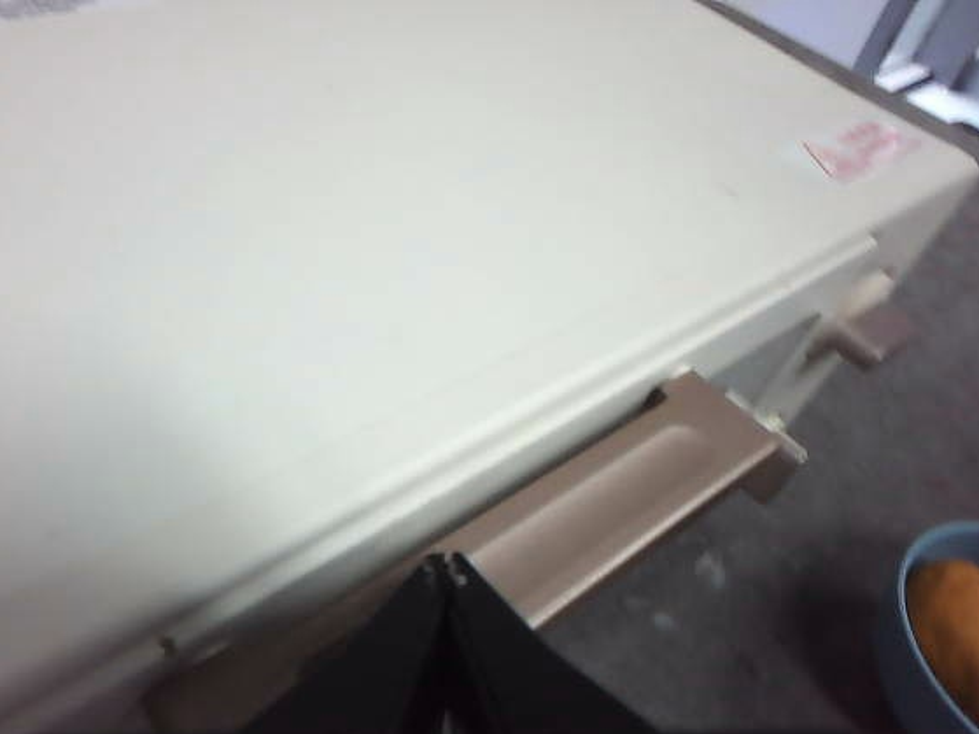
The beige handle located at (545, 543) lies roughly 33 millimetres from the fingertips.
The gripper-frame move from the fingertips to the blue bowl located at (930, 717) is 190 millimetres right, 148 millimetres down and 148 millimetres forward.
